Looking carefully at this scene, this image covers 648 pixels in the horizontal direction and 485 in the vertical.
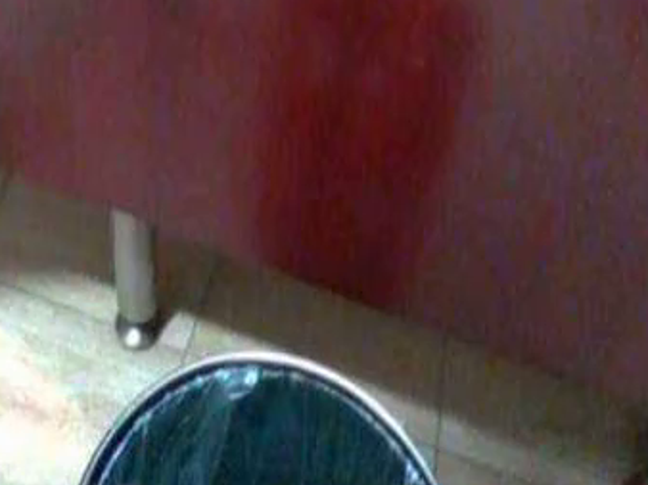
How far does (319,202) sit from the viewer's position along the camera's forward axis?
51.7cm

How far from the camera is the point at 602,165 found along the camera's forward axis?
45.0 cm

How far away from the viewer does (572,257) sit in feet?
1.622

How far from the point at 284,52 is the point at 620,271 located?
0.906 feet

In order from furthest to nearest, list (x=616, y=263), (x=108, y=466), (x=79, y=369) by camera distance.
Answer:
(x=79, y=369) > (x=616, y=263) > (x=108, y=466)

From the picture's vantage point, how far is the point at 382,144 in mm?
477

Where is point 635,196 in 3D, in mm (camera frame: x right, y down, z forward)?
(210, -22, 457)

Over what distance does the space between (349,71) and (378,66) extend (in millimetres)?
20

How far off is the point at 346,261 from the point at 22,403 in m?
0.405

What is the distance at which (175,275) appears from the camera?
0.795m

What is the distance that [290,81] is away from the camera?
1.525 ft

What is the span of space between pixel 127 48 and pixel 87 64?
4.1 centimetres

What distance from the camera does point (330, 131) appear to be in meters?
0.480

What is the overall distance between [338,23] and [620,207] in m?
0.219

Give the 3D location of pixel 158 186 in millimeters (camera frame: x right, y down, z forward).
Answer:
(-148, -37, 544)

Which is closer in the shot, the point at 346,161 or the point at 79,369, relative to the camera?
the point at 346,161

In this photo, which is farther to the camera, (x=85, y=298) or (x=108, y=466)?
(x=85, y=298)

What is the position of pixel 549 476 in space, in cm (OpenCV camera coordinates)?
(26.1, 20.7, 75.4)

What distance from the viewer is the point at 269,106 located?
47.9cm

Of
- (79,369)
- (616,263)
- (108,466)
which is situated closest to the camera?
(108,466)

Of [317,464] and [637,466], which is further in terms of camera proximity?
[637,466]

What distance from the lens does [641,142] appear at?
1.433 feet

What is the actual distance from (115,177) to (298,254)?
172 millimetres
